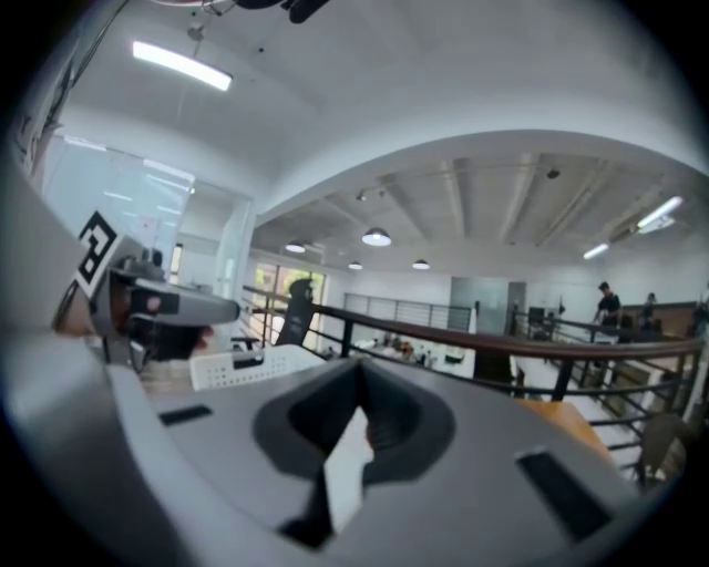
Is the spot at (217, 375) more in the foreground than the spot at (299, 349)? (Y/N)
Y.

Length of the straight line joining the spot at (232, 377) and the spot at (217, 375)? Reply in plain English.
The spot at (232, 377) and the spot at (217, 375) sit about 3.4 centimeters from each other.

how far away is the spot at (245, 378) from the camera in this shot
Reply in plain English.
In camera coordinates, the spot at (245, 378) has a depth of 29.9 centimeters.

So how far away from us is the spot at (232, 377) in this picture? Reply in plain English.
The photo places the spot at (232, 377) at a depth of 27.0 centimeters.

